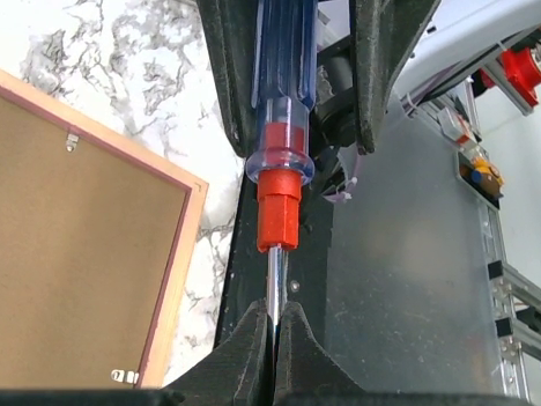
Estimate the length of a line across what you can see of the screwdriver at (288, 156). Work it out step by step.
Real size ≈ 1.8 cm
Endpoints: (251, 155), (309, 157)
Size in the image = √((309 - 251)² + (157 - 155)²) = 58 px
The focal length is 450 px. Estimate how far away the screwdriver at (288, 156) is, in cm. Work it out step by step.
Distance = focal length × real size / size in the image = 450 × 1.8 / 58 = 14.0 cm
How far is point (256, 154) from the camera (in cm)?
13.6
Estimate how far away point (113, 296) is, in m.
0.344
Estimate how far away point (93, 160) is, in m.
0.371
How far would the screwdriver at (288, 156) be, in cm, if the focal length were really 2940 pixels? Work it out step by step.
Distance = focal length × real size / size in the image = 2940 × 1.8 / 58 = 91.2 cm
